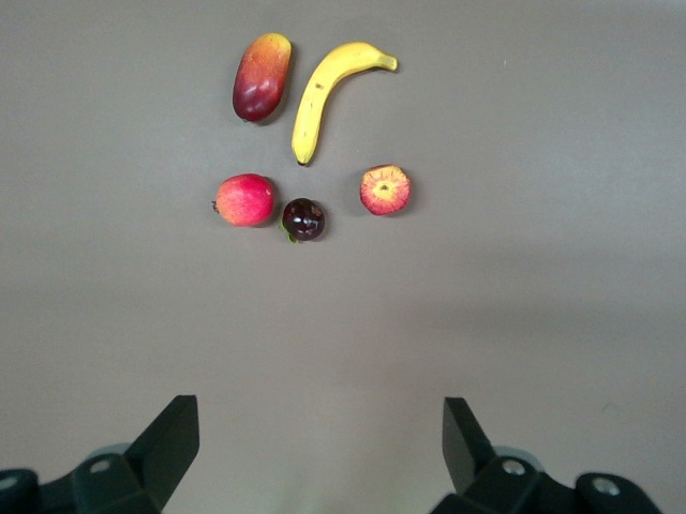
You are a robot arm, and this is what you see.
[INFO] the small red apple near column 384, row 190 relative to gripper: 0.06m right; 0.12m up; 0.39m forward
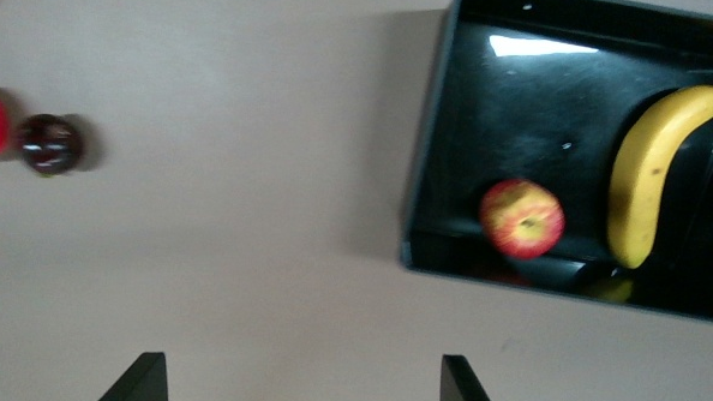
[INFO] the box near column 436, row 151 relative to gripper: 0.12m right; 0.09m up; 0.32m forward
